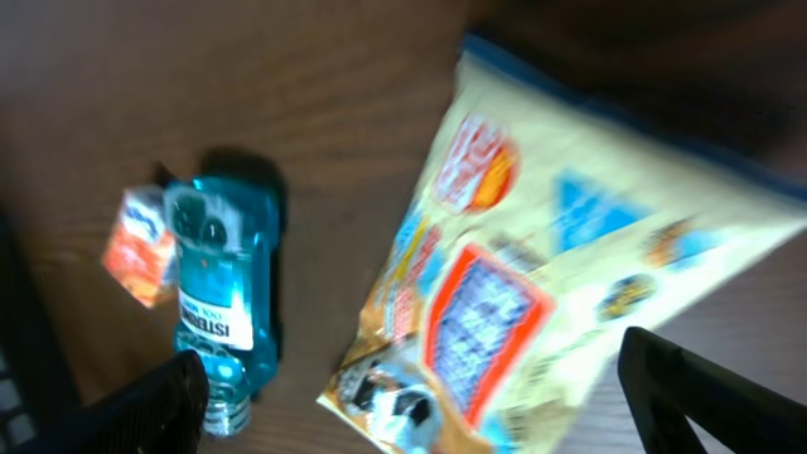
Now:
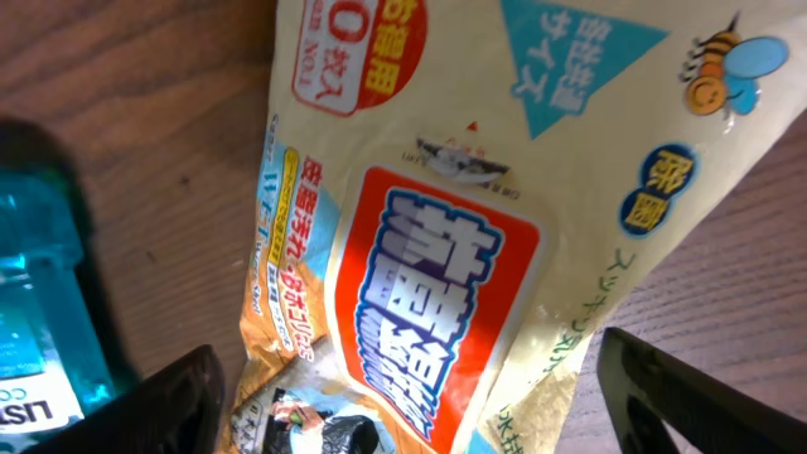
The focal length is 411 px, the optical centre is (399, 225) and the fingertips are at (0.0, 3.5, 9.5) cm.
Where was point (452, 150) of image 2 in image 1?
[512, 247]
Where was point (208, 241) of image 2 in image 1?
[354, 254]
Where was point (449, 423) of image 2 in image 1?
[482, 404]
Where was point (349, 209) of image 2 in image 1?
[449, 263]
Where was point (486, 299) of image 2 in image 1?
[518, 334]
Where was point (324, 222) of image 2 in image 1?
[433, 266]
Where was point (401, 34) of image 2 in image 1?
[502, 175]
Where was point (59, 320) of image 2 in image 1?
[257, 282]
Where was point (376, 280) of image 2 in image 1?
[459, 306]
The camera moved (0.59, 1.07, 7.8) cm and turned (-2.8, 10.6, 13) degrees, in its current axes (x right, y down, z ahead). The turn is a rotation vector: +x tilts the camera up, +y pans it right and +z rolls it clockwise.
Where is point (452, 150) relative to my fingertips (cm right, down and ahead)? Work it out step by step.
Same point in image 1: (512, 247)
Lens distortion: small
With the camera's turn undone = (512, 247) rotated by (2.8, -10.6, -13) degrees = (434, 210)
Disparity in y = 210 - 150 = 60 px
Pixels from centre = 210 - 225 = -15 px
Depth = (focal length · move down - pixels from centre · move ahead) / disparity = (411 · 1.07 - (-15) · 7.8) / 60 = (439.77 - (-117)) / 60 = 556.77 / 60 = 9.3 cm
Right of the camera = (x - centre x) · depth / focal length = (452 - 399) · 9.3 / 411 = 1.2 cm
Down from the camera = (y - centre y) · depth / focal length = (150 - 225) · 9.3 / 411 = -1.7 cm
Offset = (right, down, depth) - fingertips = (1.2, -1.7, 9.3) - (0.0, 3.5, 9.5) = (1.2, -5.2, -0.2) cm
Between the fingers? no
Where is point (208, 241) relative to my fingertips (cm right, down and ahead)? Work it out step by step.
Same point in image 1: (354, 254)
Lens distortion: small
With the camera's turn undone = (354, 254) rotated by (2.8, -10.6, -13) degrees = (281, 253)
Disparity in x = 281 - 208 = 73 px
Pixels from centre = 281 - 399 = -118 px
Depth = (focal length · move right - pixels from centre · move ahead) / disparity = (411 · 0.59 - (-118) · 7.8) / 73 = (242.49 - (-920.4)) / 73 = 1162.89 / 73 = 15.9 cm
Right of the camera = (x - centre x) · depth / focal length = (208 - 399) · 15.9 / 411 = -7.4 cm
Down from the camera = (y - centre y) · depth / focal length = (241 - 225) · 15.9 / 411 = 0.6 cm
Offset = (right, down, depth) - fingertips = (-7.4, 0.6, 15.9) - (0.0, 3.5, 9.5) = (-7.4, -2.9, 6.4) cm
Between the fingers? no
